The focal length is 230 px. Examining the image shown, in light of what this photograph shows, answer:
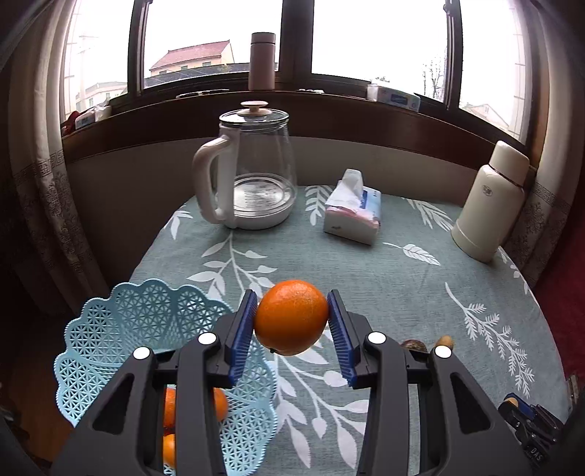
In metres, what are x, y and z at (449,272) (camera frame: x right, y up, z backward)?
(0.273, -0.056, -0.314)

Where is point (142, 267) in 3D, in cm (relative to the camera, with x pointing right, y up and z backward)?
(-22.2, -4.0, -28.4)

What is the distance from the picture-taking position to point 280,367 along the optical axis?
0.681 feet

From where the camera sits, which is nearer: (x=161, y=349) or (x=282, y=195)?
(x=161, y=349)

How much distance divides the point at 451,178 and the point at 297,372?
691mm

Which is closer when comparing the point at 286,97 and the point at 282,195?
the point at 282,195

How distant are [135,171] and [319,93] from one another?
1.858 ft

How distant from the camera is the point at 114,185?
565mm

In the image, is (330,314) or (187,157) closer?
(330,314)

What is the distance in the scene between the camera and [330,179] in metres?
0.579

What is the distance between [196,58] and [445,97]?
0.830 m

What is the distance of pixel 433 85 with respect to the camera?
52.0 cm

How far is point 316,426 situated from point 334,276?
0.648ft

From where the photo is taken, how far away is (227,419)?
153mm

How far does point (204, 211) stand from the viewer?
0.319 meters

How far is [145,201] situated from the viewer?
1.993 feet

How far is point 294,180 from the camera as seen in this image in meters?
0.399

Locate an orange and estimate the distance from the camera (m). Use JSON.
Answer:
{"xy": [291, 316], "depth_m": 0.099}
